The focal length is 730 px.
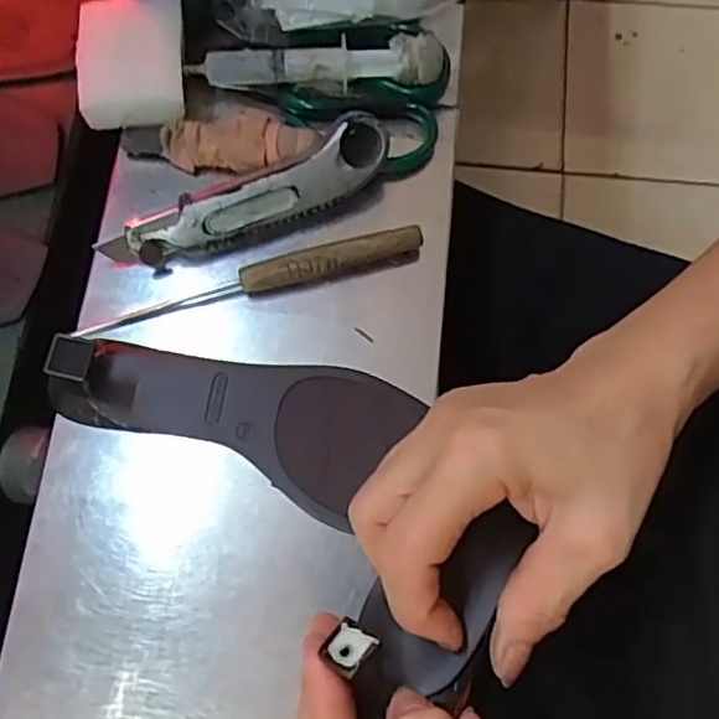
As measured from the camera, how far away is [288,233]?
0.412 m

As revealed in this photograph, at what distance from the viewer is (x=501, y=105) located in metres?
1.491

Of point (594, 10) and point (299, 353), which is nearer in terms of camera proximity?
point (299, 353)

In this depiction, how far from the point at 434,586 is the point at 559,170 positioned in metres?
1.242

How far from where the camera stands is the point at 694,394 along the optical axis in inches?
10.61

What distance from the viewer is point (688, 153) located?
1381 millimetres

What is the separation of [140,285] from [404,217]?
15.9 centimetres

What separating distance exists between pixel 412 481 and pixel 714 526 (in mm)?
121

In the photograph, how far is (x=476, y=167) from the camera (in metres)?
1.355

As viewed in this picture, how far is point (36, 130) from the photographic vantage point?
1.483 feet

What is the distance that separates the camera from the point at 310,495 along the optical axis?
365mm

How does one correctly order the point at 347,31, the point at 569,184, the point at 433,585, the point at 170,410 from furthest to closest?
the point at 569,184, the point at 347,31, the point at 170,410, the point at 433,585

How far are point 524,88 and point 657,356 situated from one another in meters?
1.337

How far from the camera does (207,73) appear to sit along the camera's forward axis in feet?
1.378

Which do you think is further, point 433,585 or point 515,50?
point 515,50

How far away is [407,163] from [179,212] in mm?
132

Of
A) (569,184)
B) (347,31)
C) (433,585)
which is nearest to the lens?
(433,585)

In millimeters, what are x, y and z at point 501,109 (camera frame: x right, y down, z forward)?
(292, -514, 1503)

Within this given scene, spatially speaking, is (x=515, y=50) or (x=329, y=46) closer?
(x=329, y=46)

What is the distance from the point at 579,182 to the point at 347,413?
1.129 metres

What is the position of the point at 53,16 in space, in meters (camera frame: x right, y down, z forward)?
(-0.199, -0.224, 0.476)

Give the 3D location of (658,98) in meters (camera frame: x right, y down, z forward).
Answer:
(0.592, -0.516, 1.444)

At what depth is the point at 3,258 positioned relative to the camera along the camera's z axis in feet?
1.391
